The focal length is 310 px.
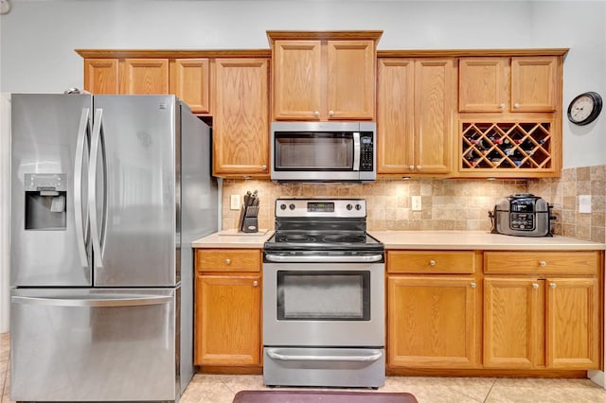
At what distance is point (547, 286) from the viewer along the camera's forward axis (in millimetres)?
1978

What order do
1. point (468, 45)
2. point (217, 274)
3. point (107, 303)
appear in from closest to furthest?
1. point (107, 303)
2. point (217, 274)
3. point (468, 45)

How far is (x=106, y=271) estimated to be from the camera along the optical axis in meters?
1.75

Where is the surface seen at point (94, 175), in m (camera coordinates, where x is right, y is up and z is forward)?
(-1.13, 0.14, 1.68)

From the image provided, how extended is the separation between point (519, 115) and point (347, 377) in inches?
88.4

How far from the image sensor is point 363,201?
2.34 m

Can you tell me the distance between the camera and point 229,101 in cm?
236

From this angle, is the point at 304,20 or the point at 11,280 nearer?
the point at 11,280

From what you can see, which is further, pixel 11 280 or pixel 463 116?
pixel 463 116

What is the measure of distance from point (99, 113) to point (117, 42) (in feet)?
4.91

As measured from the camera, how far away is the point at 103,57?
2375 mm

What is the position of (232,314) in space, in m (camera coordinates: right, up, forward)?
(-0.46, -0.74, 2.04)

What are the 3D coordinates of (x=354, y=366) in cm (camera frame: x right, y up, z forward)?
(32, -104, 195)

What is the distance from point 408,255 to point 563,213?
131 centimetres

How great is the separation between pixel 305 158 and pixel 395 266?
97 centimetres

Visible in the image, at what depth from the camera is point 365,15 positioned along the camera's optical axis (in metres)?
2.73

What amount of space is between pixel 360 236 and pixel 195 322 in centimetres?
127

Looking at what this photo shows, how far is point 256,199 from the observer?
245 centimetres

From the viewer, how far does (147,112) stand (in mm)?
1747

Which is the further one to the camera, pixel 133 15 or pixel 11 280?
pixel 133 15

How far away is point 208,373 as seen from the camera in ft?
7.04

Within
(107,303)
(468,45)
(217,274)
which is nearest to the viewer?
(107,303)

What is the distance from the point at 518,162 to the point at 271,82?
1989 millimetres
